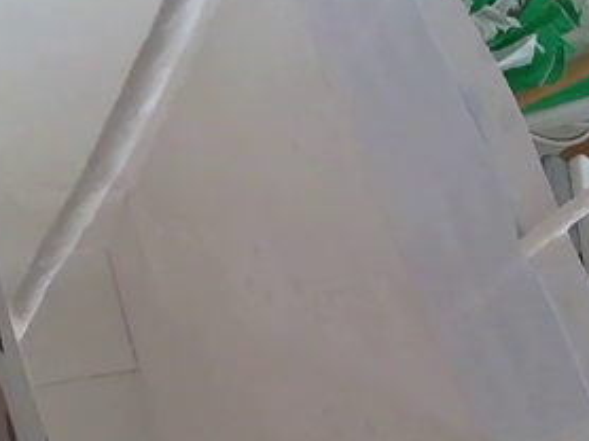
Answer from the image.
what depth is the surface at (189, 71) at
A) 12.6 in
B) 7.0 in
A)
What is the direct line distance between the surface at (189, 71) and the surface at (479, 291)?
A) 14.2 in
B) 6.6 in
B)
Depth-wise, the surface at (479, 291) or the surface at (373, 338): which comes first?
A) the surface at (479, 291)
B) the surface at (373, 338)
A)
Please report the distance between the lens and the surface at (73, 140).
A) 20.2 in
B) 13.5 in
B)
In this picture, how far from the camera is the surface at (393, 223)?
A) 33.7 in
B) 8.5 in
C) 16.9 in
B)
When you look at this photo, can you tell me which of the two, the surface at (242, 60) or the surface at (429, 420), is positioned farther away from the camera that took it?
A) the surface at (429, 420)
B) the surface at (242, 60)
B)
